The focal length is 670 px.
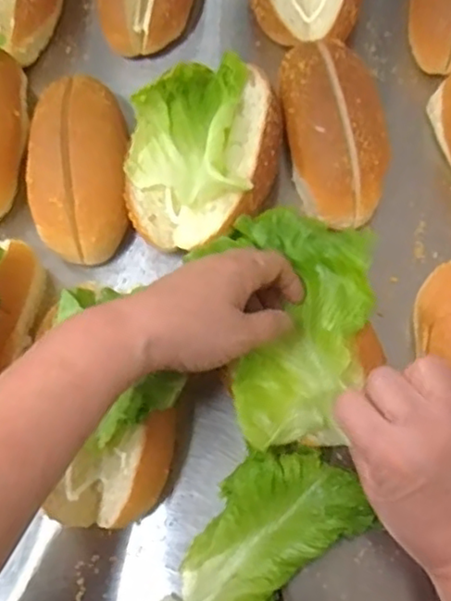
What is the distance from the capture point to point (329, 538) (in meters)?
0.387

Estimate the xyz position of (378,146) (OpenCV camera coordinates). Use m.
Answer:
(0.109, -0.109, 0.479)

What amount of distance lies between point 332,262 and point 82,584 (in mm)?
258

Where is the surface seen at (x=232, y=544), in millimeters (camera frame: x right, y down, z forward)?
(5, 155, 415)

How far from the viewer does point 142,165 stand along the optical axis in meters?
0.481

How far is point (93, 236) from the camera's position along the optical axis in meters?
0.484

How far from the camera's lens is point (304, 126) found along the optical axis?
496 millimetres

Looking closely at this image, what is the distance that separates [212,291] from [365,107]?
208 mm

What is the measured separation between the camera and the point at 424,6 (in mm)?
549

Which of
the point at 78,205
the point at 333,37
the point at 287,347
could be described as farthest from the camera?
the point at 333,37

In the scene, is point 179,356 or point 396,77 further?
point 396,77

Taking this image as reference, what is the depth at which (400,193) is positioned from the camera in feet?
1.709

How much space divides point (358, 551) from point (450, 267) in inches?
7.97

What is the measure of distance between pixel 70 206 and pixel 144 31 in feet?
0.632

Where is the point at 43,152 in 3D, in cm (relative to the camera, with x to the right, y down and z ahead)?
(-13.1, -10.6, 49.3)

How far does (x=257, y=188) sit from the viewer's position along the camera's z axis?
46.9 cm

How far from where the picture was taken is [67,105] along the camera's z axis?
0.506m

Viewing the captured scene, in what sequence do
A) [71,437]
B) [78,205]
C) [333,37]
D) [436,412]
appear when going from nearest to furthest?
1. [71,437]
2. [436,412]
3. [78,205]
4. [333,37]

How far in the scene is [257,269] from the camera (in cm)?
39.6

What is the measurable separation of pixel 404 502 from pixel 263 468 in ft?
0.286

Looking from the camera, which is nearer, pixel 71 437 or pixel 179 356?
pixel 71 437

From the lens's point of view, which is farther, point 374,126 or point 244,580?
point 374,126

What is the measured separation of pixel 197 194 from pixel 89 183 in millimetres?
79
